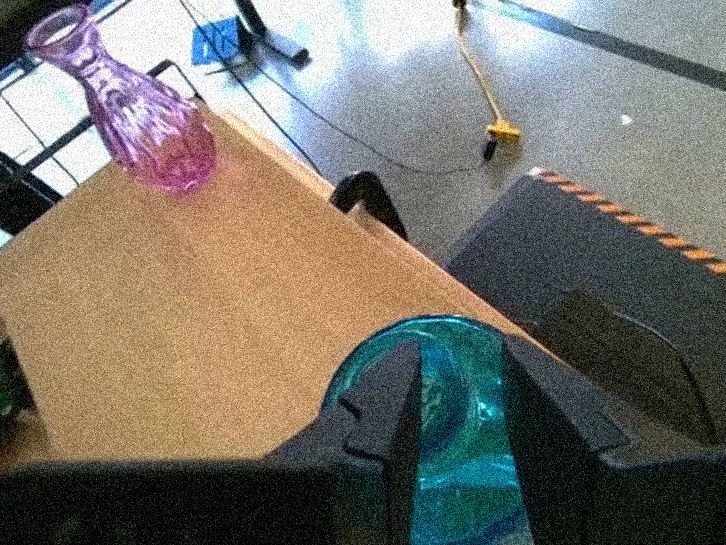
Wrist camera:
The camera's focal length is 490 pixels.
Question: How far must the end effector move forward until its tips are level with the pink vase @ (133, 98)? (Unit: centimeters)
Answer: 20.7 centimetres

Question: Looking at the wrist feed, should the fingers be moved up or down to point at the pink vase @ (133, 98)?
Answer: up

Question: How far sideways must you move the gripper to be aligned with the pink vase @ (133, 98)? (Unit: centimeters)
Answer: 17.5 centimetres to the left

